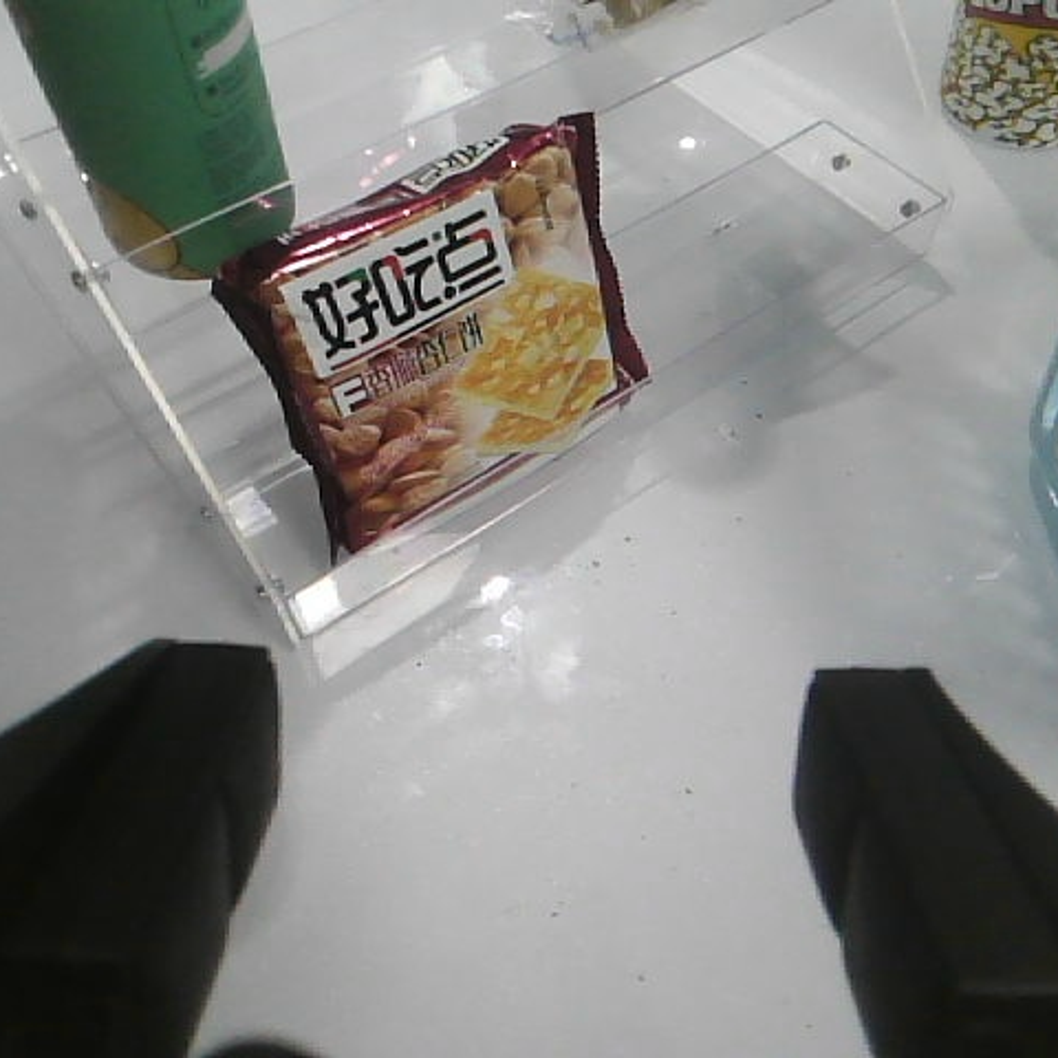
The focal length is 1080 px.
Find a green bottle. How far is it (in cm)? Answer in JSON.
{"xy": [159, 122], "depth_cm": 32.4}
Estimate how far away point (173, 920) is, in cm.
7.8
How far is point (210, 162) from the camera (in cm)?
34.0
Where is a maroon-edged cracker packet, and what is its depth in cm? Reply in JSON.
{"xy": [455, 331], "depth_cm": 37.6}
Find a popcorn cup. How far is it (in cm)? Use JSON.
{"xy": [1017, 67], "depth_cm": 53.4}
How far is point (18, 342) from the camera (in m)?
0.50
